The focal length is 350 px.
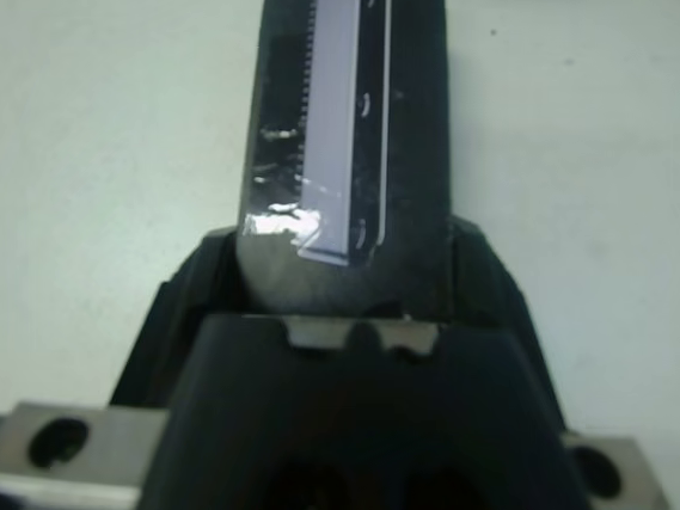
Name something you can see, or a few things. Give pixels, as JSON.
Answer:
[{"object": "lid", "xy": [345, 148]}]

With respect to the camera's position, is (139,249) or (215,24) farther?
(215,24)

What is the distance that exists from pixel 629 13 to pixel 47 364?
0.289 m

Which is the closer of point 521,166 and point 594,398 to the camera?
point 594,398

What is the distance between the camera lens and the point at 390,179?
0.094 m

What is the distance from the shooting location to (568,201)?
0.444ft

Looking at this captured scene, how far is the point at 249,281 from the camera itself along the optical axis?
91 millimetres

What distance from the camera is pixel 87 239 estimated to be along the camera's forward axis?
5.62 inches

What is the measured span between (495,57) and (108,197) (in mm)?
179

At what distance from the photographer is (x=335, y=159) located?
0.319ft

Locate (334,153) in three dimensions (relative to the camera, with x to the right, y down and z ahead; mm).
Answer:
(-2, -28, 98)

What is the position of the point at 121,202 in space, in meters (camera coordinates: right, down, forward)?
(-0.092, -0.022, 0.147)

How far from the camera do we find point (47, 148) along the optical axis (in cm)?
15.8

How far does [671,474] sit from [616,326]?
0.154 feet

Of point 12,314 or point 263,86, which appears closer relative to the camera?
point 263,86

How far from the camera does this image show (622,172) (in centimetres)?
13.7

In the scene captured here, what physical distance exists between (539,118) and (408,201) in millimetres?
94

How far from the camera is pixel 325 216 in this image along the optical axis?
93 mm
